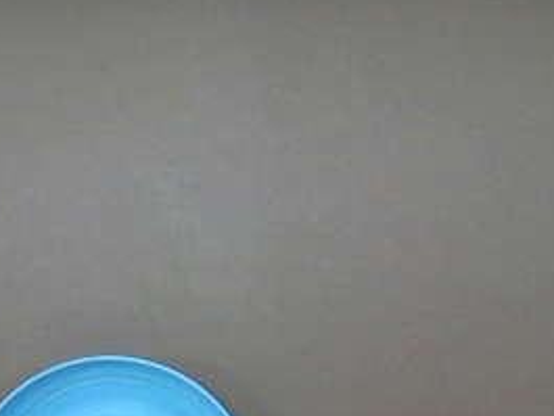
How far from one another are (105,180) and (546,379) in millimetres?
339

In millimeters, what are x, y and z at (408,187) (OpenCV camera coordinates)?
(90, -13, 582)

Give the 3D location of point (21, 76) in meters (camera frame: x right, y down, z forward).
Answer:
(-0.176, -0.090, 0.564)

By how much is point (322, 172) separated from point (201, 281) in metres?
0.113

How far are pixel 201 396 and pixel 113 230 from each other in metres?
0.129

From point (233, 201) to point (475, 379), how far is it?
0.691ft

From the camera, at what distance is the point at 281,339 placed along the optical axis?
56.0 centimetres

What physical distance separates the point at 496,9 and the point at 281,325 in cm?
26.6

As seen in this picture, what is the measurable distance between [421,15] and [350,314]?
21.3 centimetres

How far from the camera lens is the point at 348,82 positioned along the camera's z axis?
0.586 meters

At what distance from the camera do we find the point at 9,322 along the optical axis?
543 millimetres

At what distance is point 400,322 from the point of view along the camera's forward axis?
570 mm

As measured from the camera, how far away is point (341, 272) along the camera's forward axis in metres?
0.570

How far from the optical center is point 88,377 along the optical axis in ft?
1.741

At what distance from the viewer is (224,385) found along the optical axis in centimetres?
55.2

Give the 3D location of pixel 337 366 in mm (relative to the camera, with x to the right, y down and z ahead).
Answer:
(42, 111, 562)

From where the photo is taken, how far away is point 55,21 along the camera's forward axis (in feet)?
1.874

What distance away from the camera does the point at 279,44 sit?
585 mm
